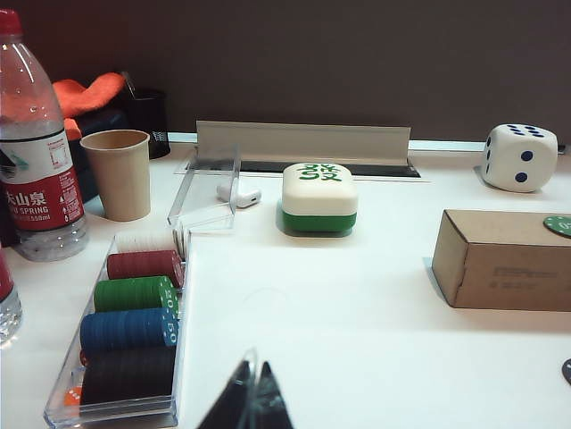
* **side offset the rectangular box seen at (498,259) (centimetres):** 18.0 right
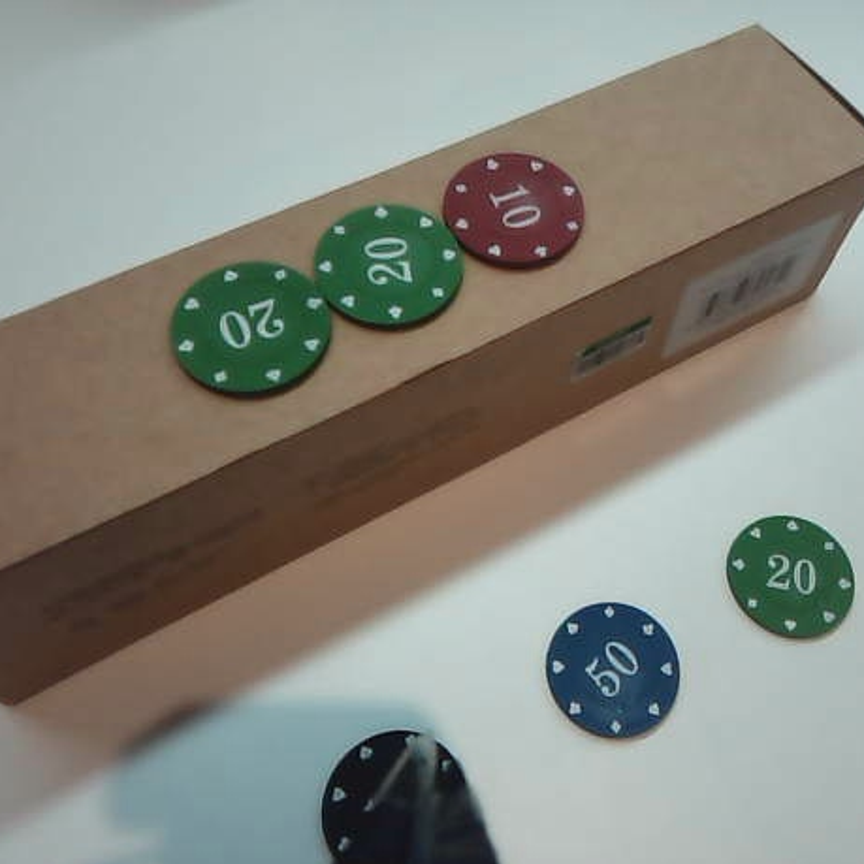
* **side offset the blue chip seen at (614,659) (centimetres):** 3.8 right
